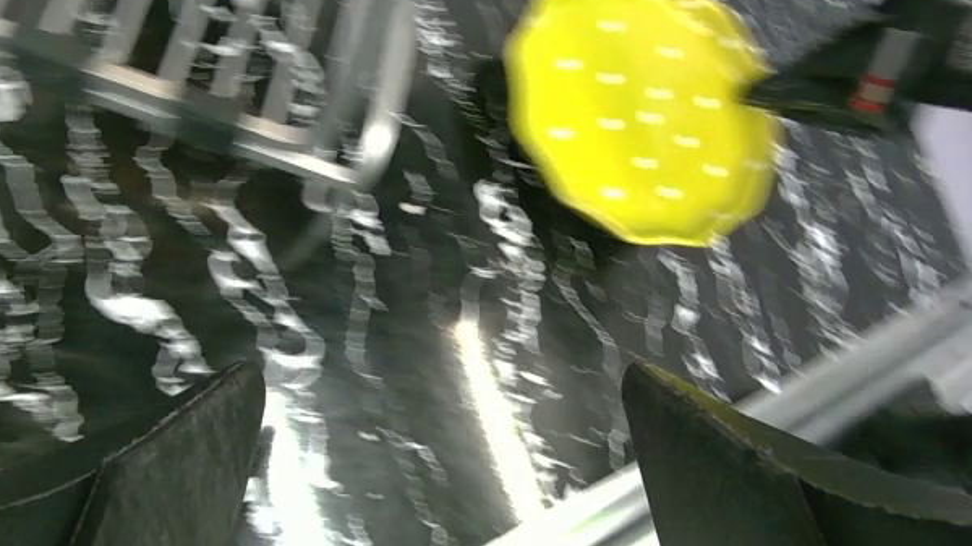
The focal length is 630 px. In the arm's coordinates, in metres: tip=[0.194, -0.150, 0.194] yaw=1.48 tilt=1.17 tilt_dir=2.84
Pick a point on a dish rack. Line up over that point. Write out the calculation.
Dish rack: at (285, 39)
Spot straight below the gripper: (274, 416)
Offset right in the image ≈ -0.013 m
Offset up in the image ≈ 0.209 m
Image right, in the arm's axes = (cos(yaw), sin(yaw)) = (cos(1.48), sin(1.48)) = (0.091, 0.996)
Image up, in the arm's axes = (-sin(yaw), cos(yaw)) = (-0.996, 0.091)
Move = offset right × image right + offset up × image up = -0.013 × (0.091, 0.996) + 0.209 × (-0.996, 0.091) = (-0.209, 0.006) m
New position = tip + move = (0.194, -0.150) + (-0.209, 0.006) = (-0.015, -0.144) m
Length of the move = √((-0.209)² + 0.006²) = 0.209 m
Lined up before the move (within 0.02 m)? 0.209 ≥ 0.02, so no
